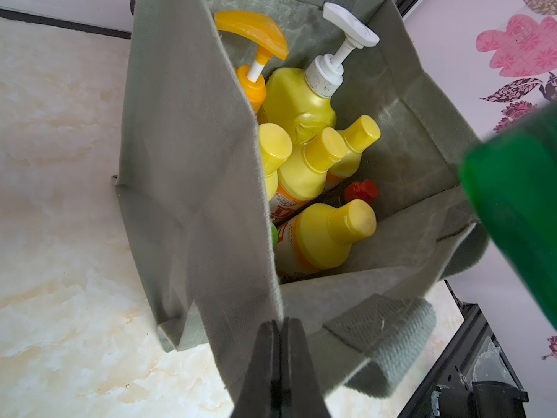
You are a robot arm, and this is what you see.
**Question:** Is the spot at pixel [164, 397] more distant from the camera than 70 cm? True or false?
**Answer:** false

**Question:** From the camera, how far is the spot at pixel [144, 48]? Reply in plain English.
**Answer:** The camera sees the spot at pixel [144, 48] at a depth of 15.2 cm.

**Question:** how far the spot at pixel [164, 397] from the spot at pixel [301, 354]
Reply in plain English.
**Answer:** Taking depth into account, the spot at pixel [164, 397] and the spot at pixel [301, 354] are 28.6 cm apart.

**Question:** Can you estimate how far the spot at pixel [486, 6] is from the spot at pixel [413, 70]? Reply in plain English.
**Answer:** The distance of the spot at pixel [413, 70] from the spot at pixel [486, 6] is about 54.7 cm.

